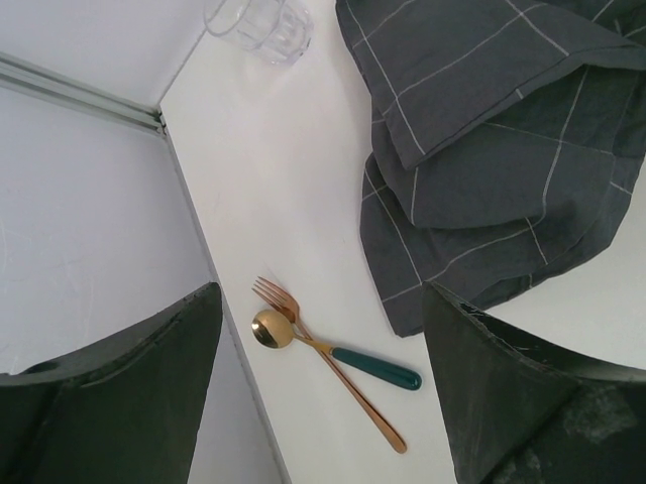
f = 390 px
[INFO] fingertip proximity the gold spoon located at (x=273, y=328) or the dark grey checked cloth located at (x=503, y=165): the dark grey checked cloth
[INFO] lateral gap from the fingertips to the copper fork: left 2.3 in
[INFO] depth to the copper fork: 16.8 in
